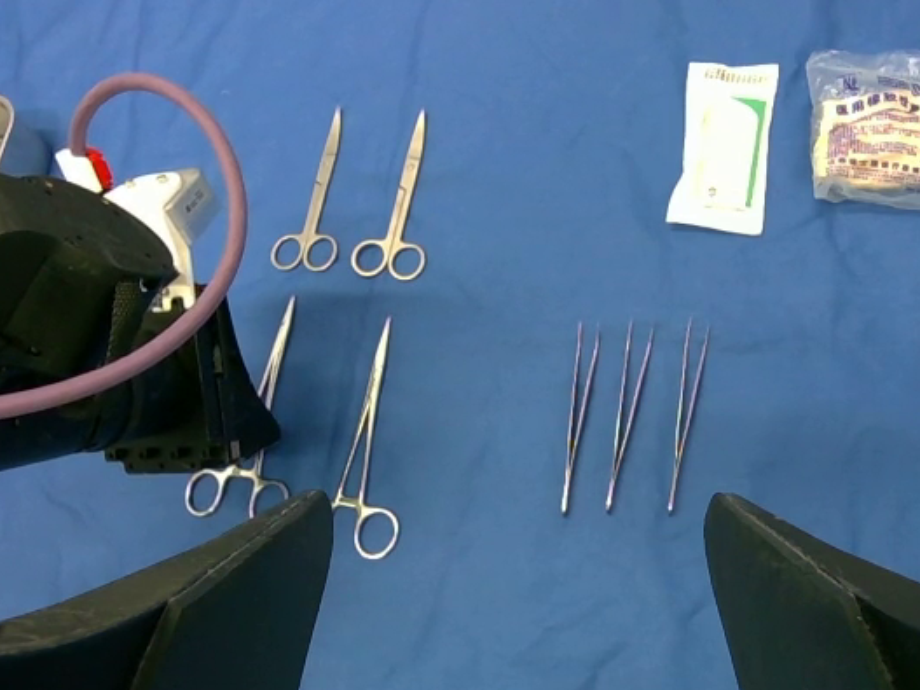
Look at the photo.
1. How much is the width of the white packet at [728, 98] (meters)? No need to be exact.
0.05
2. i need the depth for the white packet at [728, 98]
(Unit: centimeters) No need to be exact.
46
